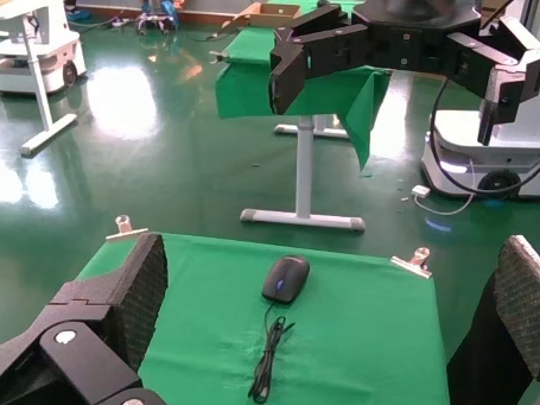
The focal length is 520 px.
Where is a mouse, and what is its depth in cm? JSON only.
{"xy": [286, 278], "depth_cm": 83.5}
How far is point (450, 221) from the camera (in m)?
2.347
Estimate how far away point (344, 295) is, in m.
0.843
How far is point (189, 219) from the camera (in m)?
2.342
